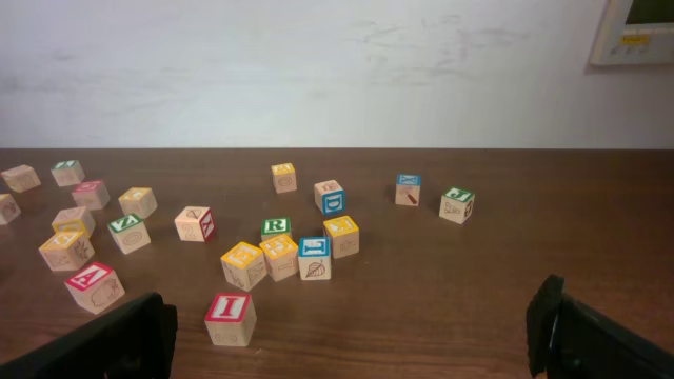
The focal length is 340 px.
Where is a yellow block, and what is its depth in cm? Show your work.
Position in the image: (279, 245)
Endpoints: (264, 251), (293, 241)
Size in the image = sqrt((293 - 264)^2 + (251 - 241)^2) = 31 px
Actual size: about 3.0 cm
Depth = focal length * actual size / size in the image = 340 * 3.0 / 31 = 32.9 cm
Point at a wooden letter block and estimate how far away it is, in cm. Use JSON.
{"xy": [66, 252], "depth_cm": 35.6}
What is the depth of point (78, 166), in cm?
54.7
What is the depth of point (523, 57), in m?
0.523
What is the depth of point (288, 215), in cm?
44.7
